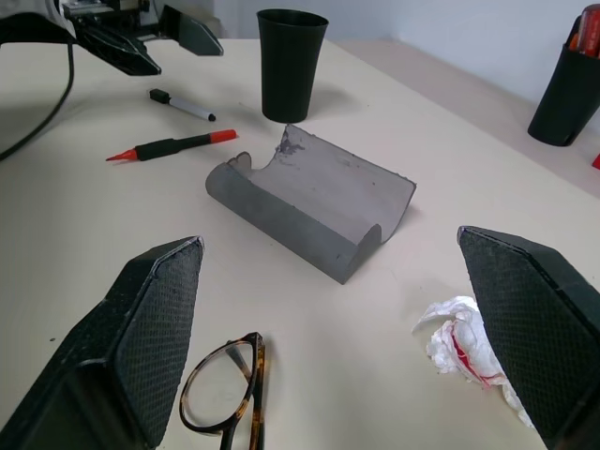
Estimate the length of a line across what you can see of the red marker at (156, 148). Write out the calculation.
True size ≈ 13.7 cm
Endpoints: (107, 160), (234, 131)
Size in pixels = √((234 − 107)² + (160 − 131)²) = 130 px
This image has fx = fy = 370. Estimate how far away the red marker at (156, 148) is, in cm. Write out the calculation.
Distance = focal length × true size / size in pixels = 370 × 13.7 / 130 = 39.0 cm
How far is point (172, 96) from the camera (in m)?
0.49
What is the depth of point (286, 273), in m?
0.28
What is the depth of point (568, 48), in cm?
46.2
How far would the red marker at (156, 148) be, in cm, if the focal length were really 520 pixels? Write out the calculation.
Distance = focal length × true size / size in pixels = 520 × 13.7 / 130 = 54.8 cm
